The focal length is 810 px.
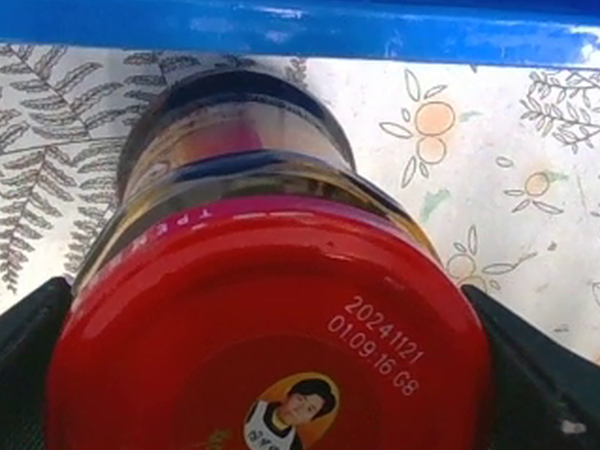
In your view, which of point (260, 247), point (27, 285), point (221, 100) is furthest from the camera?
point (27, 285)

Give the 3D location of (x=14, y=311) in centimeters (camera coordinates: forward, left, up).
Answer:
(12.8, 4.5, -1.4)

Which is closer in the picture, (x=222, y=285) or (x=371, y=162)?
(x=222, y=285)

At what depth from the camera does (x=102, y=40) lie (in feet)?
0.474

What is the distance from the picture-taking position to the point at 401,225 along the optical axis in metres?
0.123

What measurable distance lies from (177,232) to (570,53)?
0.095 meters

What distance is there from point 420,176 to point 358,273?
5.92 inches

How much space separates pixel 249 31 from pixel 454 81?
0.117m

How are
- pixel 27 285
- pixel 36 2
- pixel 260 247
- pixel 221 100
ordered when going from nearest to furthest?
pixel 260 247 < pixel 36 2 < pixel 221 100 < pixel 27 285

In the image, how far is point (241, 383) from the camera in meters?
0.113

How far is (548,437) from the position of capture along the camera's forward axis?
99mm

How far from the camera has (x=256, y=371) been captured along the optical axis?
4.43 inches

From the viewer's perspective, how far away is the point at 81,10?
0.142m

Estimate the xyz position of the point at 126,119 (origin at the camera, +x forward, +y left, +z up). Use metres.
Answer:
(0.233, 0.050, 0.031)

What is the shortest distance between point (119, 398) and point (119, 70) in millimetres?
139

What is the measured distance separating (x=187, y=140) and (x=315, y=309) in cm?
7.6

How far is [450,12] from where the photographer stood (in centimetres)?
15.5

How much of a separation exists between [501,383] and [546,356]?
0.012 metres

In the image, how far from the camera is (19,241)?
0.238 m

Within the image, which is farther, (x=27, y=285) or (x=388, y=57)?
(x=27, y=285)

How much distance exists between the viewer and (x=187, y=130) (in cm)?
18.5

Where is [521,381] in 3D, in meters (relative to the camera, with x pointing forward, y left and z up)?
(0.110, -0.030, -0.021)

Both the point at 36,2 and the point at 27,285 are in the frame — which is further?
the point at 27,285
